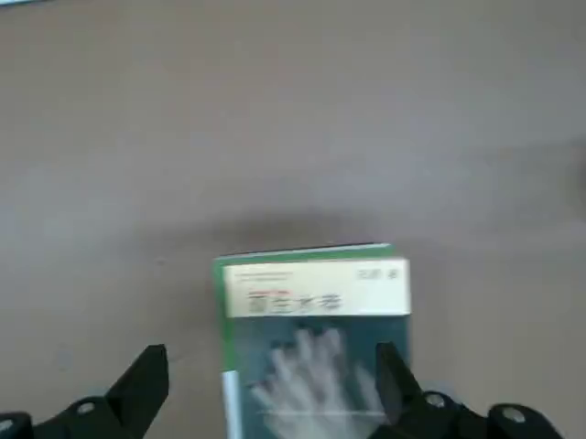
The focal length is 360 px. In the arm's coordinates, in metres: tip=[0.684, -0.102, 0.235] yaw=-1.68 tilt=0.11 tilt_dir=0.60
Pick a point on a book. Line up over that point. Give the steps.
Book: at (316, 338)
Going straight down, the gripper lands at: (299, 274)
Gap right in the image ≈ 0.015 m
Gap up in the image ≈ -0.062 m
Image right, in the arm's axes = (cos(yaw), sin(yaw)) = (cos(-1.68), sin(-1.68)) = (-0.109, -0.994)
Image up, in the arm's axes = (-sin(yaw), cos(yaw)) = (0.994, -0.109)
Move = gap right × image right + gap up × image up = 0.015 × (-0.109, -0.994) + (-0.062) × (0.994, -0.109) = (-0.063, -0.008) m
New position = tip + move = (0.684, -0.102) + (-0.063, -0.008) = (0.621, -0.110) m
Length of the move = √((-0.063)² + (-0.008)²) = 0.064 m
Lined up already (within 0.02 m)? 0.064 ≥ 0.02, so no
